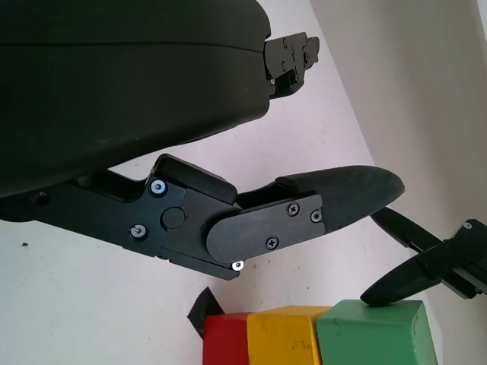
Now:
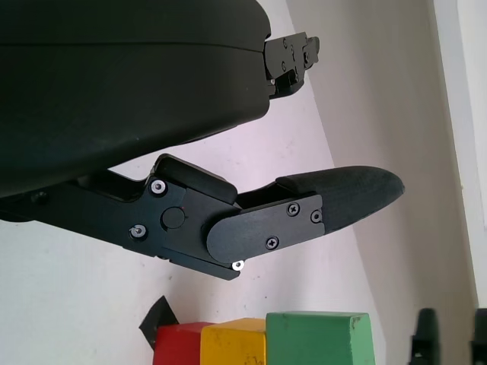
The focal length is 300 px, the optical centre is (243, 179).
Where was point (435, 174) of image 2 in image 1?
[483, 151]
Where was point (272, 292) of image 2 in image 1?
[314, 282]
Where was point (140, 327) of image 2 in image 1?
[188, 316]
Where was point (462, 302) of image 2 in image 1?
out of view
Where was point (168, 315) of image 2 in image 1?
[214, 306]
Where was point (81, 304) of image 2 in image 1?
[133, 295]
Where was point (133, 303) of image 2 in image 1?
[180, 294]
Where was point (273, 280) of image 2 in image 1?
[314, 271]
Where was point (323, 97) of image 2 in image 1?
[351, 82]
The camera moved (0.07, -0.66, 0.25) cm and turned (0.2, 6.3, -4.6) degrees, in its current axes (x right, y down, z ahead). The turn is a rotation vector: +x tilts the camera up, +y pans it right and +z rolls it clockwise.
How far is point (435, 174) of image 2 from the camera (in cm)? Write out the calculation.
In image 1: (483, 151)
Lens distortion: small
Without the rotation = (483, 151) rotated by (-0.2, -6.3, 4.6) degrees = (434, 171)
Parallax in y = 171 - 174 = -3 px, too small to triangulate
Estimated depth ≈ 55.2 cm
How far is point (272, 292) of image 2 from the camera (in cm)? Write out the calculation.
In image 1: (314, 282)
Lens distortion: small
Without the rotation = (314, 282) rotated by (-0.2, -6.3, 4.6) degrees = (272, 285)
Parallax in y = 285 - 292 = -7 px, too small to triangulate
Estimated depth ≈ 35.8 cm
